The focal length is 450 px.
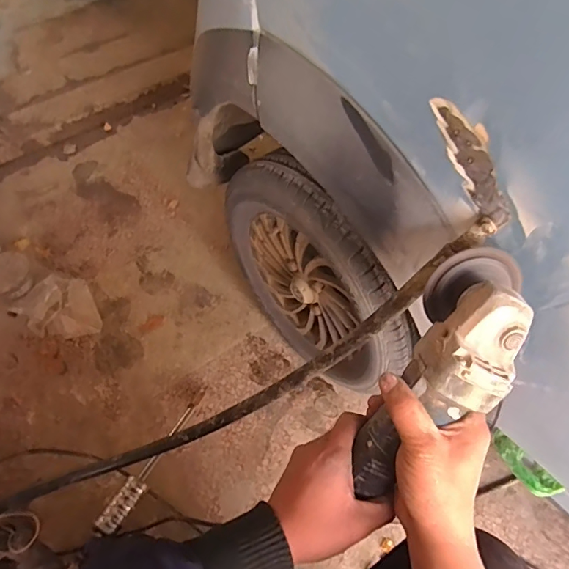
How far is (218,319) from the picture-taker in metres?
1.125

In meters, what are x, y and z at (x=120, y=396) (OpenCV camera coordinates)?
(-0.364, 0.249, 1.011)

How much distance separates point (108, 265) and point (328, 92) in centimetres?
95.7

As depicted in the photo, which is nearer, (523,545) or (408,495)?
(408,495)

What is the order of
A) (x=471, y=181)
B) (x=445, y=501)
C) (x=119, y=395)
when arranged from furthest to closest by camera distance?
1. (x=119, y=395)
2. (x=471, y=181)
3. (x=445, y=501)

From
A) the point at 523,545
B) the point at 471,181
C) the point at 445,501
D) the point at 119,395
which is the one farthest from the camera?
the point at 119,395

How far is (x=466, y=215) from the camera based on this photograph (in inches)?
16.62

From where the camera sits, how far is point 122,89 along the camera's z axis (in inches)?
67.81

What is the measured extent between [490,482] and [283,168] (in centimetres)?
70.4

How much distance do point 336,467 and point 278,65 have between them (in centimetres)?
42.5

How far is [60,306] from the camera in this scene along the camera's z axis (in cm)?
111.2

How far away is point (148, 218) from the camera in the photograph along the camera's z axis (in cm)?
135.0

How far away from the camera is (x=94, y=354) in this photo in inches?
42.29

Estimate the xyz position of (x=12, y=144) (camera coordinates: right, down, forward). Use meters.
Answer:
(-0.899, -0.464, 1.553)

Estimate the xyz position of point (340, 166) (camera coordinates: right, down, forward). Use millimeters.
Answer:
(61, -129, 500)

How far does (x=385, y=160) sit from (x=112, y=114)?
1.488m

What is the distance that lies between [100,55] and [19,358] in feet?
4.633

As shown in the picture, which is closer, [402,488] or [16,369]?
[402,488]

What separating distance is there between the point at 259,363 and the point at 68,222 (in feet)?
2.453

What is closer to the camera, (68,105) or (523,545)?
(523,545)

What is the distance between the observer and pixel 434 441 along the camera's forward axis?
358 mm

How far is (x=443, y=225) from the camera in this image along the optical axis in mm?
452

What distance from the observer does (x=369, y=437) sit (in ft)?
1.335
